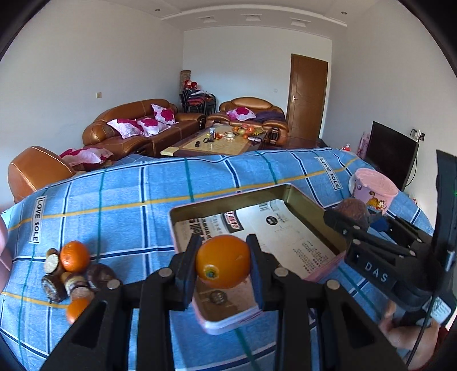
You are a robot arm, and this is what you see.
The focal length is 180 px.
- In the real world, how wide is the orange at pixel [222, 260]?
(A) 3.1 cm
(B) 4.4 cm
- (A)
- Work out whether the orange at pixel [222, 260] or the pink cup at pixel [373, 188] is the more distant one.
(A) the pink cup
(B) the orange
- (A)
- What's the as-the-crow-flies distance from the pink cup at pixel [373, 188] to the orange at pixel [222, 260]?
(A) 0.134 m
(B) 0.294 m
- (B)
